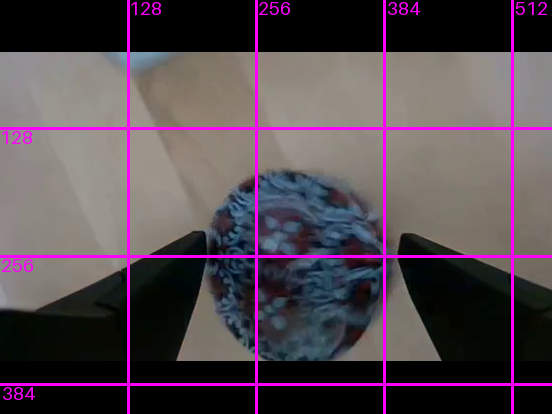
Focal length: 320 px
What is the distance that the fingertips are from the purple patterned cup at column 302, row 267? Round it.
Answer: 0.01 m
